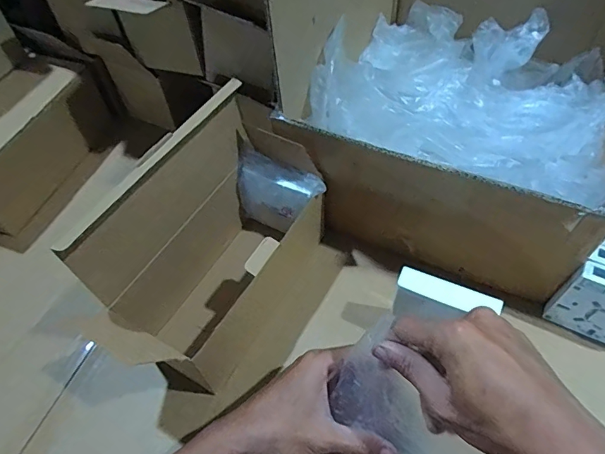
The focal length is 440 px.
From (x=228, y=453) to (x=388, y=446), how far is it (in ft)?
0.40

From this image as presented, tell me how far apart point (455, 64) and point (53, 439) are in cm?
57.0

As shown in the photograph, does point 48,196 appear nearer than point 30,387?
No

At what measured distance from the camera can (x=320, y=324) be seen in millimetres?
457

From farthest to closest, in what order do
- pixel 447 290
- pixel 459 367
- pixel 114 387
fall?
1. pixel 114 387
2. pixel 447 290
3. pixel 459 367

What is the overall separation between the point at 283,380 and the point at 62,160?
0.42m

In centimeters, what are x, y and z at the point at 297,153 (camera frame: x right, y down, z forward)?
(-0.5, -7.6, 45.8)

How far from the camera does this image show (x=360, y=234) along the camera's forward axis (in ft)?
1.59

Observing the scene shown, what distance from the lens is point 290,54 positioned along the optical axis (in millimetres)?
398

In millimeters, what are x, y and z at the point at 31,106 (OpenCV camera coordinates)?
(-315, -140, 513)

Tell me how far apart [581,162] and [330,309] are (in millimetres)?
273

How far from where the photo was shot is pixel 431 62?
0.51 metres

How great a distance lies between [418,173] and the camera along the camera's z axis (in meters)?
0.39

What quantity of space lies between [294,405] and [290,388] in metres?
0.01

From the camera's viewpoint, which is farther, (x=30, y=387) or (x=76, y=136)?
(x=76, y=136)

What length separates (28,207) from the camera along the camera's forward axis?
535mm

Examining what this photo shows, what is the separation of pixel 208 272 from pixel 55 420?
0.645 feet

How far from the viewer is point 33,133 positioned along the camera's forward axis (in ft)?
1.70

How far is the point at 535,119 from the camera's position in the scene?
19.10 inches

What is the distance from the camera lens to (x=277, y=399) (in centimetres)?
34.4

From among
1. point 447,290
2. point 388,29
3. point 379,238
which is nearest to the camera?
point 447,290

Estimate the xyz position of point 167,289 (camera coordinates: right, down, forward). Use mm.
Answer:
(-134, 62, 437)

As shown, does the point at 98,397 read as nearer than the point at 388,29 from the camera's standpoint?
Yes
